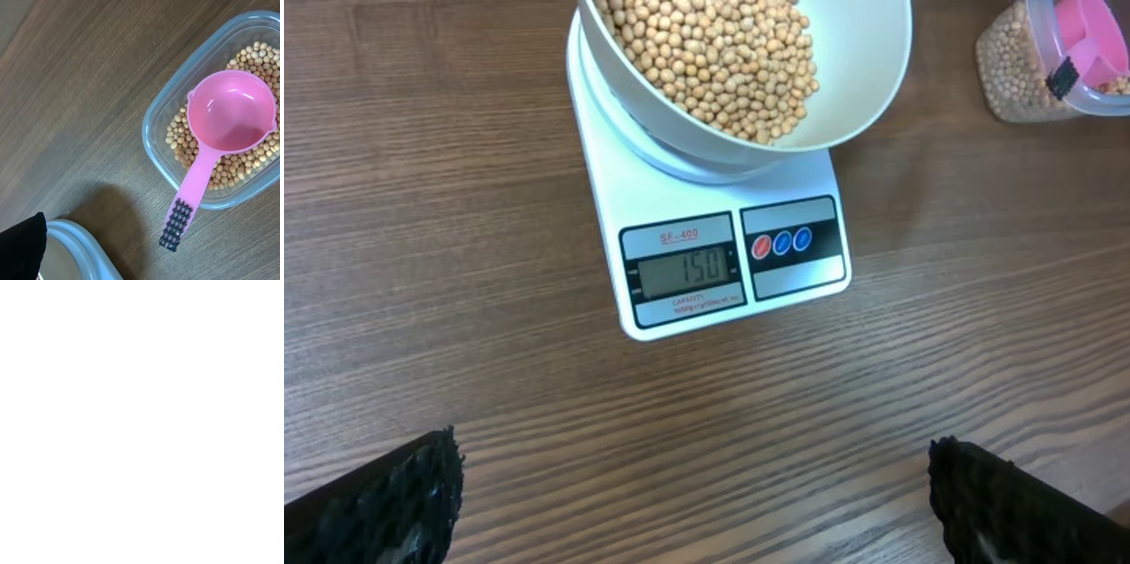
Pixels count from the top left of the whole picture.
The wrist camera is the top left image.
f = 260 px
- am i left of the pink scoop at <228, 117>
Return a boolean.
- True
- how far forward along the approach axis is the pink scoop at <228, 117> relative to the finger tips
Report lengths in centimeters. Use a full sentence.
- In the pointing direction, the distance still to close between the jaws and the pink scoop at <228, 117> is 15.1 centimeters.
